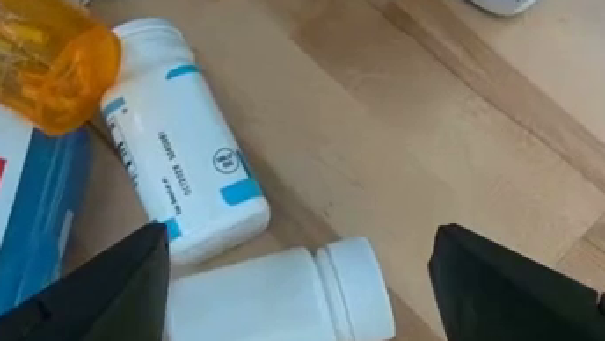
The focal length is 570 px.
whats closer to the camera the white bottle at column 262, row 322 or the spot at column 291, row 231
Reply in plain English.
The white bottle at column 262, row 322 is nearer the lens.
If I'm looking through this camera, how far away is the spot at column 87, row 324? Reply in plain English.
Around 66 millimetres.
What distance separates the spot at column 306, row 109 from the camera? Reply in plain English.
Somewhere near 239 millimetres.
State how much farther from the camera the spot at column 459, row 13 is than the spot at column 259, row 208. Reply in plain English.
That's about 67 millimetres.
For this image, determine the depth of the spot at column 122, row 127. Reply in plain English.
185 millimetres from the camera.
